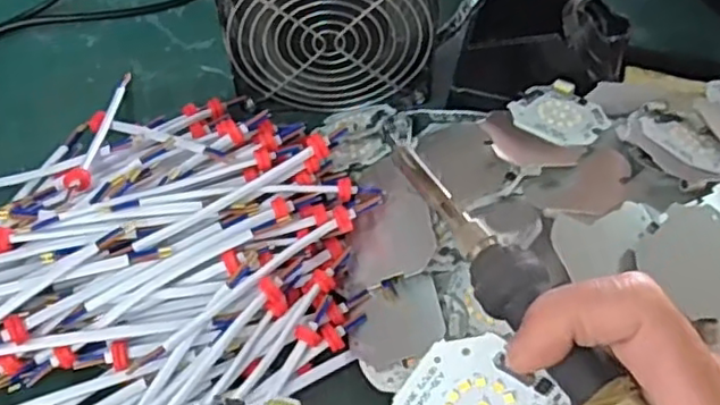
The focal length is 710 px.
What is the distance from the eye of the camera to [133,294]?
331 mm

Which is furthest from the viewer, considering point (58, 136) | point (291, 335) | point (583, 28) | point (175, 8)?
point (175, 8)

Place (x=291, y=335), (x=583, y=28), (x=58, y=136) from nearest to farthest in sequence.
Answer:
(x=291, y=335), (x=583, y=28), (x=58, y=136)

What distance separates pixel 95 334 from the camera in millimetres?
331

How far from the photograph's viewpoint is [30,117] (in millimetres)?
445

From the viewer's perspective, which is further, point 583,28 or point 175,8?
point 175,8

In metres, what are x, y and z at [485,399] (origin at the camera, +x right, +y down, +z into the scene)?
(0.038, 0.060, 0.226)

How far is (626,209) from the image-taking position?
1.098 feet

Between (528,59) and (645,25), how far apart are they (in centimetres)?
12.2

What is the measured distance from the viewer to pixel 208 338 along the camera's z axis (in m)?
0.337

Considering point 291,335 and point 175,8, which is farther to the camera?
point 175,8

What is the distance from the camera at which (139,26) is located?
487mm

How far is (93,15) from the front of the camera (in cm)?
49.4

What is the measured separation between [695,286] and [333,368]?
0.165 m

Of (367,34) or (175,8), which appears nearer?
(367,34)

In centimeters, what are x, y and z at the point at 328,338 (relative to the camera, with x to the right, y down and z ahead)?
(-1.5, 6.4, 33.9)

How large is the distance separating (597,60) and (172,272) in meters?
0.248

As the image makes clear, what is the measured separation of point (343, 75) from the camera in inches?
16.15

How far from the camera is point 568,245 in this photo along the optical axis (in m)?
0.328

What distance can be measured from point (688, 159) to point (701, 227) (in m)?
0.035

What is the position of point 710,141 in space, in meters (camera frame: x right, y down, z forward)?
(0.170, -0.031, 0.355)

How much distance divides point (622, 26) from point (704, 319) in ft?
0.515

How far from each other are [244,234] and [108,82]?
190 millimetres
